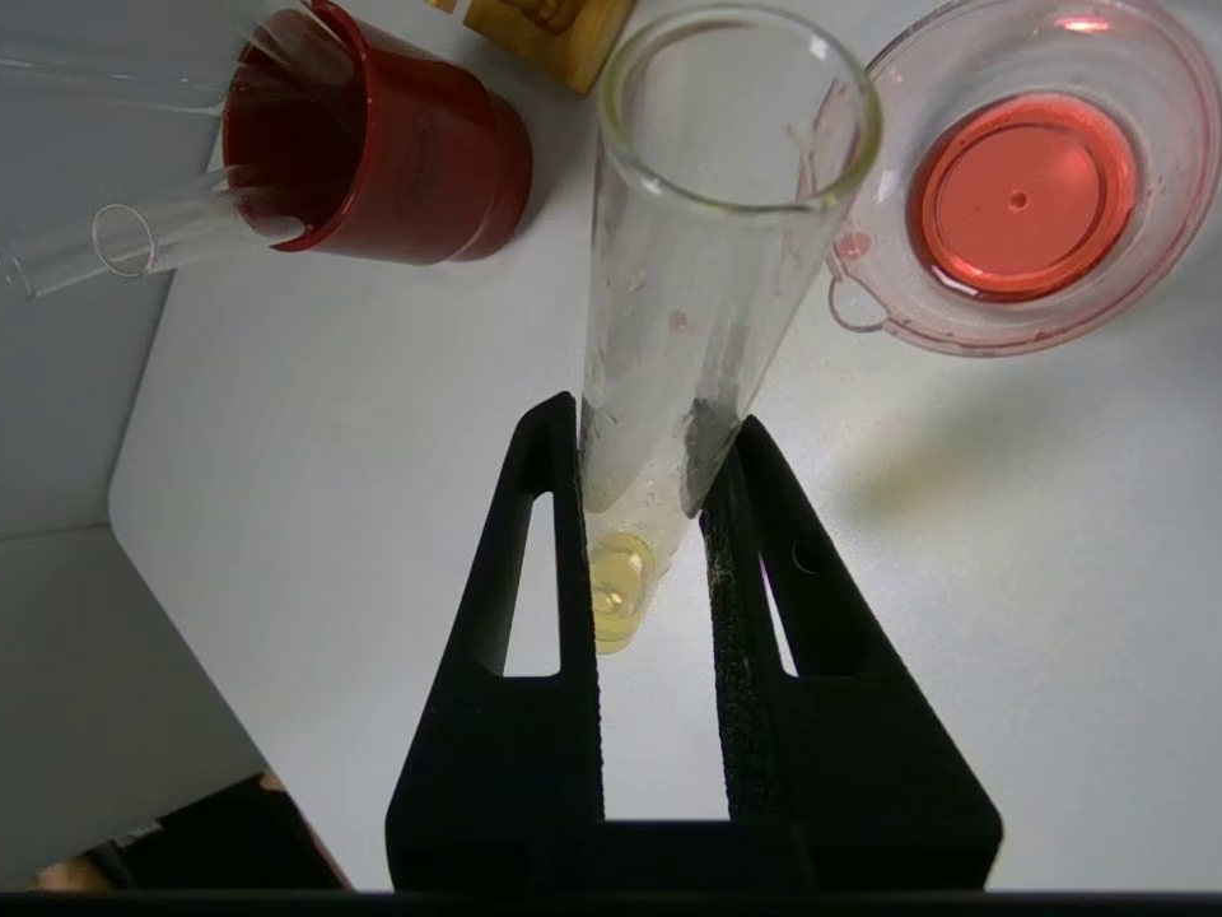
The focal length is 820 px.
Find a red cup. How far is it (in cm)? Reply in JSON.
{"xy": [379, 142], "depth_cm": 25.7}
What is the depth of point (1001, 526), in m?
0.24
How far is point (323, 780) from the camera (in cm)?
44.3
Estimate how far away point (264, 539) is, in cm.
45.7
